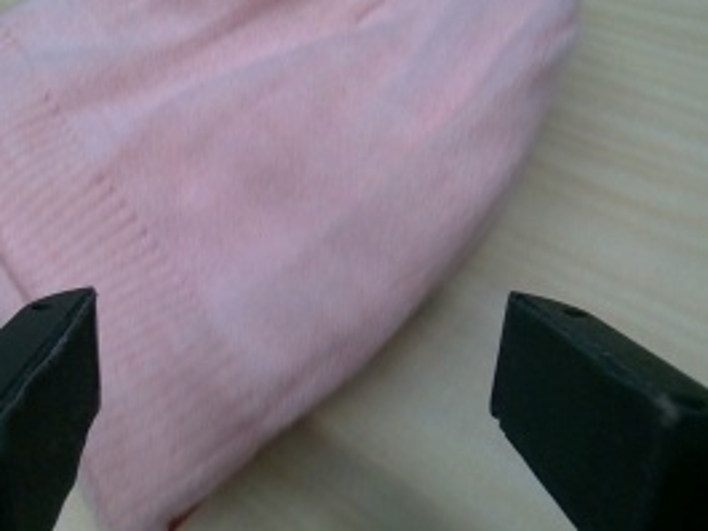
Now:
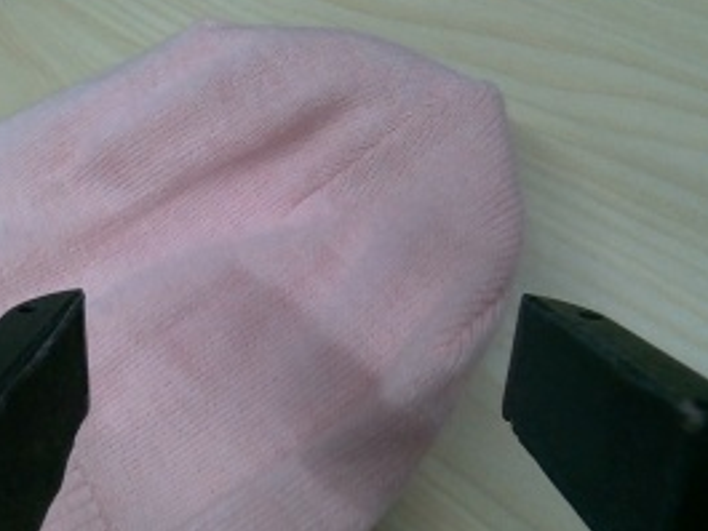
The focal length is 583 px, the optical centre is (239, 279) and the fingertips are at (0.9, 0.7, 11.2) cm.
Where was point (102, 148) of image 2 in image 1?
out of view
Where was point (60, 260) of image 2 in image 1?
[134, 73]
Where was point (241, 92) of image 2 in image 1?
out of view
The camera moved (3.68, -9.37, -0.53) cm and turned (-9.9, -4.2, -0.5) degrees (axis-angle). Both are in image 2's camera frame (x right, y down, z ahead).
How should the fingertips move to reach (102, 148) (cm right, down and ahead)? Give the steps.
In image 1: out of view, so can't triangulate
Depth by eye ≈ 18.3 cm
Right of the camera = (x − centre x) × depth / focal length = (102 − 239) × 18.3 / 583 = -4.3 cm
Down from the camera = (y − centre y) × depth / focal length = (148 − 279) × 18.3 / 583 = -4.1 cm
From the fingertips = (right, down, depth) − fingertips = (-4.3, -4.1, 18.3) − (0.9, 0.7, 11.2) = (-5.2, -4.8, 7.1) cm
Is that point where the fingertips would close? no
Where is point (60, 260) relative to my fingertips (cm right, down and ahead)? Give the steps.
In image 1: (134, 73)
Lens distortion: small
Corrected for the turn = (134, 73) rotated by (9.9, 4.2, 0.5) degrees = (173, -47)
Shift in y = -47 − 260 = -307 px
Pixels from centre = -47 − 279 = -326 px
Depth = (focal length × move down − pixels from centre × move ahead) / shift = (583 × (-9.37) − (-326) × (-0.53)) / (-307) = (-5462.71 − 172.78) / (-307) = -5635.49 / (-307) = 18.4 cm
Right of the camera = (x − centre x) × depth / focal length = (60 − 239) × 18.4 / 583 = -5.6 cm
Down from the camera = (y − centre y) × depth / focal length = (260 − 279) × 18.4 / 583 = -0.6 cm
From the fingertips = (right, down, depth) − fingertips = (-5.6, -0.6, 18.4) − (0.9, 0.7, 11.2) = (-6.5, -1.3, 7.2) cm
Is that point where the fingertips would close? no
